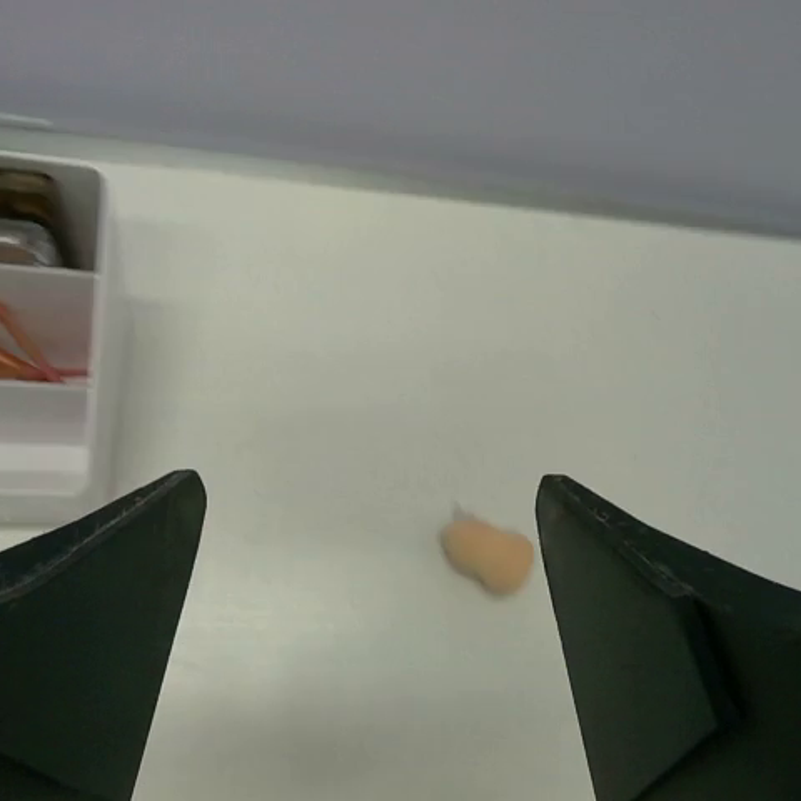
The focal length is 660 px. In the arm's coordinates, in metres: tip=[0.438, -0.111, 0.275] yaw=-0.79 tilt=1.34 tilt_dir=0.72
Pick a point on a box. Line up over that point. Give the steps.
Box: pixel (100, 334)
Where the gripper would land: (279, 627)
Gap right in the picture ≈ -0.105 m
Gap up in the picture ≈ 0.122 m
Picture right, in the arm's axes = (cos(yaw), sin(yaw)) = (cos(-0.79), sin(-0.79)) = (0.704, -0.710)
Picture up, in the arm's axes = (-sin(yaw), cos(yaw)) = (0.710, 0.704)
Move = gap right × picture right + gap up × picture up = -0.105 × (0.704, -0.710) + 0.122 × (0.710, 0.704) = (0.013, 0.160) m
Target = tip + move = (0.438, -0.111) + (0.013, 0.160) = (0.451, 0.049) m
Distance to move = √(0.013² + 0.160²) = 0.161 m
Lined up already (within 0.02 m)? 0.161 ≥ 0.02, so no
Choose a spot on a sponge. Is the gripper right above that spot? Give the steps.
Sponge: pixel (488, 553)
Where the gripper would land: (279, 627)
Gap right in the picture ≈ 0.116 m
Gap up in the picture ≈ 0.042 m
Picture right, in the arm's axes = (cos(yaw), sin(yaw)) = (cos(-0.79), sin(-0.79)) = (0.704, -0.710)
Picture up, in the arm's axes = (-sin(yaw), cos(yaw)) = (0.710, 0.704)
Move = gap right × picture right + gap up × picture up = 0.116 × (0.704, -0.710) + 0.042 × (0.710, 0.704) = (0.111, -0.053) m
Target = tip + move = (0.438, -0.111) + (0.111, -0.053) = (0.549, -0.164) m
Distance to move = √(0.111² + (-0.053)²) = 0.123 m
Lined up (within 0.02 m)? 0.123 ≥ 0.02, so no
